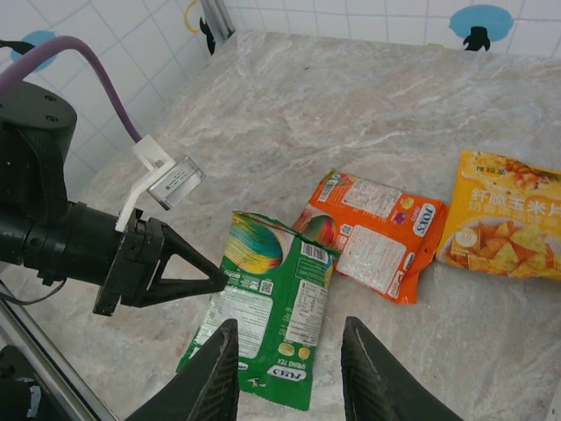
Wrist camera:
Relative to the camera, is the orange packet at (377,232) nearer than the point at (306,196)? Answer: yes
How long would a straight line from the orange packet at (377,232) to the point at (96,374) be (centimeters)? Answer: 38.8 cm
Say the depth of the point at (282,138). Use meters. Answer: 0.560 m
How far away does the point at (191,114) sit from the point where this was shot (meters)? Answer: 0.675 m
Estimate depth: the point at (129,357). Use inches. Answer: 16.8 in
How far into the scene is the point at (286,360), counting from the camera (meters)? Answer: 0.334 m
